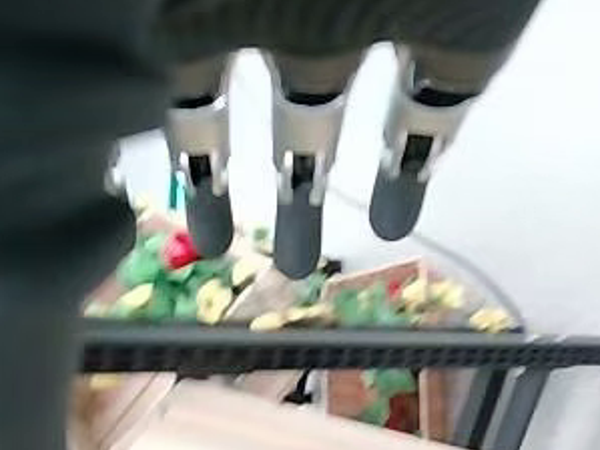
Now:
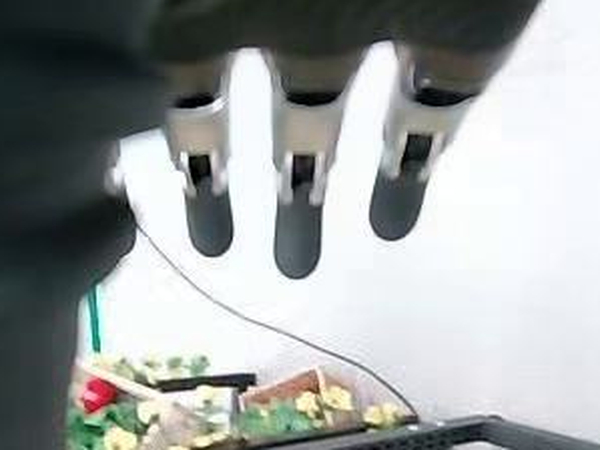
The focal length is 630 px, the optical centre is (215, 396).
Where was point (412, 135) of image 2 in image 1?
on the gripper
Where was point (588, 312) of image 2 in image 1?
out of view
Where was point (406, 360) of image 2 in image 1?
[529, 264]
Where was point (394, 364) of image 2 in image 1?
[513, 267]
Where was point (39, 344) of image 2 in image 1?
on the gripper
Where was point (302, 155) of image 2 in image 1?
on the gripper
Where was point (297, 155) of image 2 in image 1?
on the gripper
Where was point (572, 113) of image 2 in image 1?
out of view
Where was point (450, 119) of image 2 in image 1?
on the gripper
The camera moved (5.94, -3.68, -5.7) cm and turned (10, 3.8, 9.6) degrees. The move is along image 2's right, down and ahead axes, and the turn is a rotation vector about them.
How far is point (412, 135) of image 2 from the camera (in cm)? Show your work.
Same point in image 1: it moves with the camera, so can't triangulate
Estimated depth ≈ 14.6 cm
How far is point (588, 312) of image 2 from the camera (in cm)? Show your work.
Same point in image 1: out of view, so can't triangulate
Estimated depth ≈ 80.6 cm
